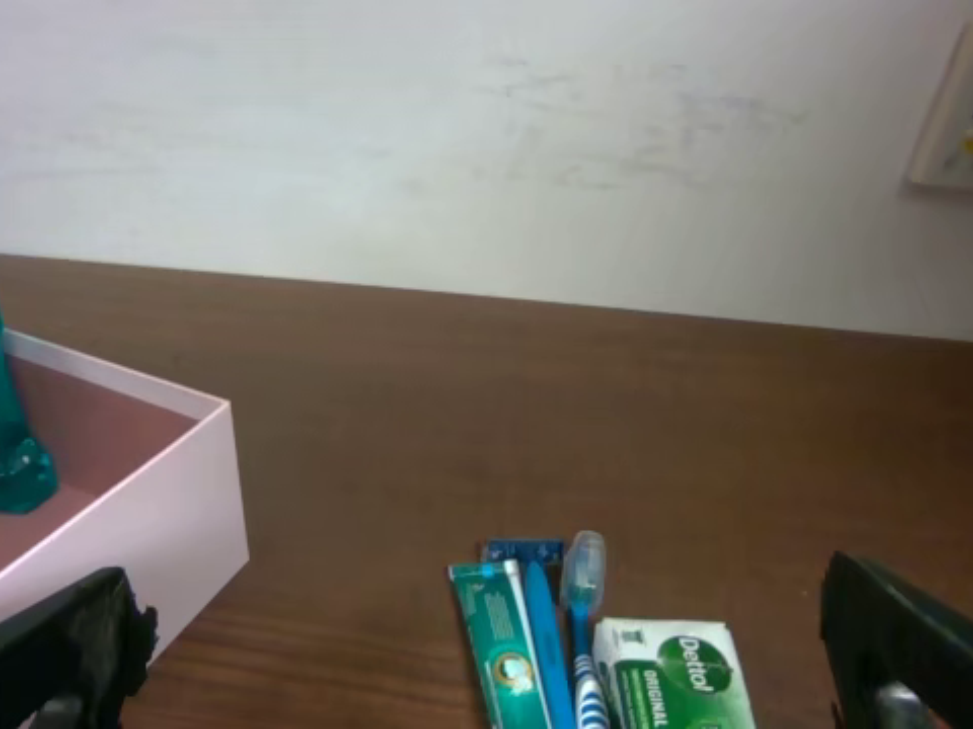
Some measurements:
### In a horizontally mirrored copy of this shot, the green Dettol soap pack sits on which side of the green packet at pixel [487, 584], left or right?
left

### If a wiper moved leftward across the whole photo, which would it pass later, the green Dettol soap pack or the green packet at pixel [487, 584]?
the green packet

